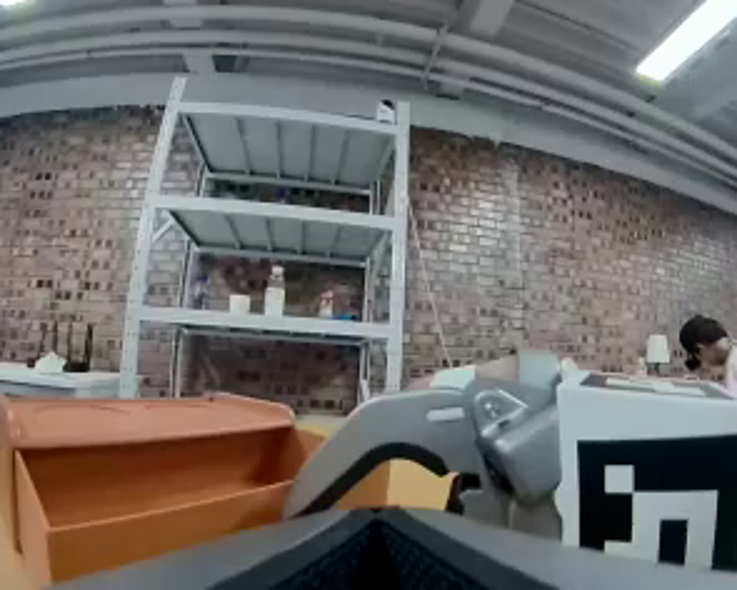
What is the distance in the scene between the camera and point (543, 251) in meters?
2.520

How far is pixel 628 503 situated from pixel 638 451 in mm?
17

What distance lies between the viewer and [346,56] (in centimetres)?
219.6

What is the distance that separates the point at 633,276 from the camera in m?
2.638

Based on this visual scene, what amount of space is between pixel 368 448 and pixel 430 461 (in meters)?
0.029

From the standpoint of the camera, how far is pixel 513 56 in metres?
2.052

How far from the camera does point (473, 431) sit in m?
0.147

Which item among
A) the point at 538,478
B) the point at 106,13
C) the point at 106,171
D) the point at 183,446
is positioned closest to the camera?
the point at 538,478

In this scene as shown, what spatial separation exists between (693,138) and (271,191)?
3.602m

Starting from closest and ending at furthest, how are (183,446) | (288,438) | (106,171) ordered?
(183,446) < (288,438) < (106,171)

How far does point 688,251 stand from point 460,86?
2513 millimetres

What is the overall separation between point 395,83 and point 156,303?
2.194 metres

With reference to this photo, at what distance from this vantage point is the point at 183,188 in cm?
214.8

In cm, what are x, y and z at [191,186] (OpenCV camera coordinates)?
(-108.1, -68.0, 215.9)

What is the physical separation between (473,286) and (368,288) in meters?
0.754

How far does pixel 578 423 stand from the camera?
0.108 meters

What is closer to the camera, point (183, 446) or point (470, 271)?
point (183, 446)

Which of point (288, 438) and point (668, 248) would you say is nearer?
point (288, 438)

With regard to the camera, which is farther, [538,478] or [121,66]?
[121,66]

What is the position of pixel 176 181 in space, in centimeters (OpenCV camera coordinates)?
(-118.0, -71.8, 214.9)

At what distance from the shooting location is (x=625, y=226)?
8.937 ft

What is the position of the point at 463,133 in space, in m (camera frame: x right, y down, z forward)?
(0.684, -1.175, 2.607)

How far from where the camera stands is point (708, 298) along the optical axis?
9.153ft
